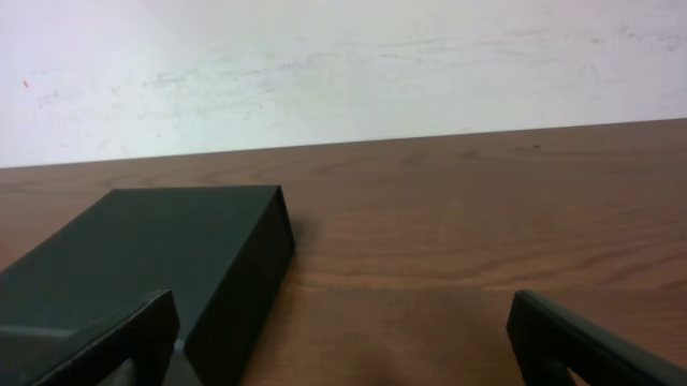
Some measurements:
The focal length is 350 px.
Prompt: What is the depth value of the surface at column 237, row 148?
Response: That's 65.7 cm.

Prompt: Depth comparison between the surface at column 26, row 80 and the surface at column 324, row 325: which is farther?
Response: I think the surface at column 26, row 80.

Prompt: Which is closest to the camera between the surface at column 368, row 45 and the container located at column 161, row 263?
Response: The container located at column 161, row 263, I think.

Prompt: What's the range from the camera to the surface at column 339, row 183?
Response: Its depth is about 49.9 cm.

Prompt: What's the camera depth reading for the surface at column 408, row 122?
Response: Somewhere near 59.7 cm.

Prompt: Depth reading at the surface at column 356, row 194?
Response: It's 46.6 cm away.

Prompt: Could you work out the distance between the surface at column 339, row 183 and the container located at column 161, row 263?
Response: Roughly 27.9 cm.

